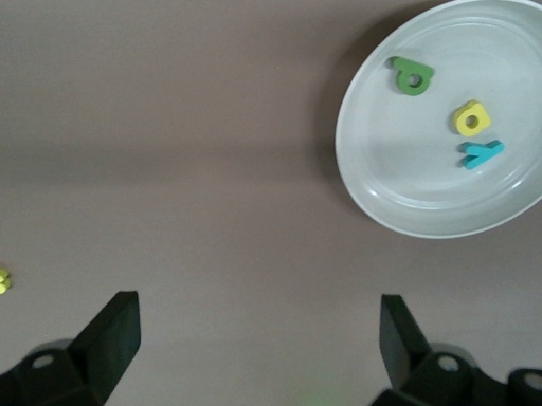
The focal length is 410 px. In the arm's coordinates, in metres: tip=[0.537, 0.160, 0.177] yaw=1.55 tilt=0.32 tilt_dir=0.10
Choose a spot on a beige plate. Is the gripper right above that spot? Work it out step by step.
Beige plate: at (510, 179)
Spot straight below the gripper: (264, 132)
Offset right in the image ≈ 0.211 m
Offset up in the image ≈ -0.048 m
Image right, in the arm's axes = (cos(yaw), sin(yaw)) = (cos(1.55), sin(1.55)) = (0.021, 1.000)
Image up, in the arm's axes = (-sin(yaw), cos(yaw)) = (-1.000, 0.021)
Move = offset right × image right + offset up × image up = 0.211 × (0.021, 1.000) + (-0.048) × (-1.000, 0.021) = (0.052, 0.210) m
New position = tip + move = (0.537, 0.160) + (0.052, 0.210) = (0.589, 0.370) m
Length of the move = √(0.052² + 0.210²) = 0.216 m
Lined up (within 0.02 m)? 0.216 ≥ 0.02, so no
